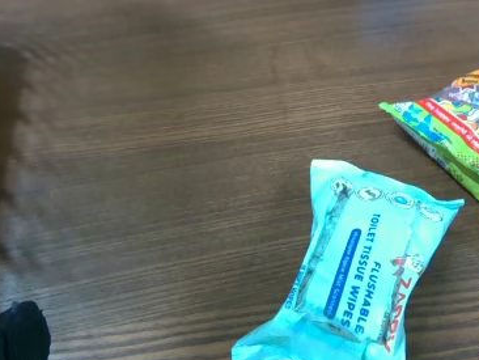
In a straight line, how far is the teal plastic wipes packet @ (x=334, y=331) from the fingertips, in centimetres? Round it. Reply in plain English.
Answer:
The straight-line distance between the gripper tips and the teal plastic wipes packet @ (x=334, y=331) is 9 centimetres.
